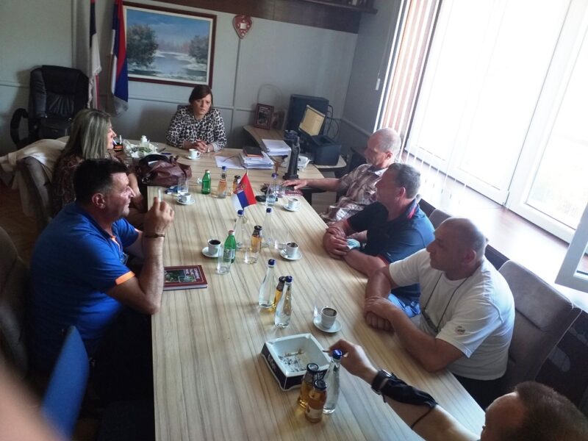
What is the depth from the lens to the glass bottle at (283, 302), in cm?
171.9
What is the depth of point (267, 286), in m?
1.843
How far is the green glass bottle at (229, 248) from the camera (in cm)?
218.5
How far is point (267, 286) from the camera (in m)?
1.843
